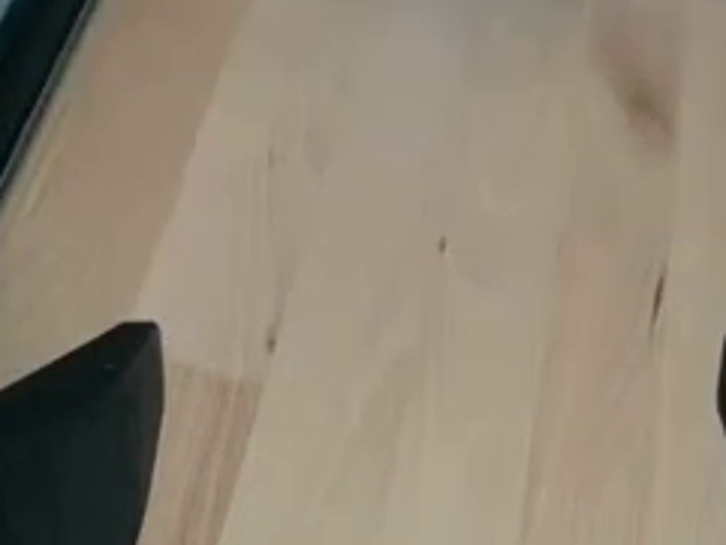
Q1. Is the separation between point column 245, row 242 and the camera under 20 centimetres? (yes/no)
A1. no

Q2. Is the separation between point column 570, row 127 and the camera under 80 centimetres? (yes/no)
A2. yes

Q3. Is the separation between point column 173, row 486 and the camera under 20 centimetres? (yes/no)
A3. no

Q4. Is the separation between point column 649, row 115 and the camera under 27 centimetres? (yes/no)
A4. no

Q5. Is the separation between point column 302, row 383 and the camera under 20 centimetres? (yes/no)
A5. no

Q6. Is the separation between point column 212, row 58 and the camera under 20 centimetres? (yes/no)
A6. no

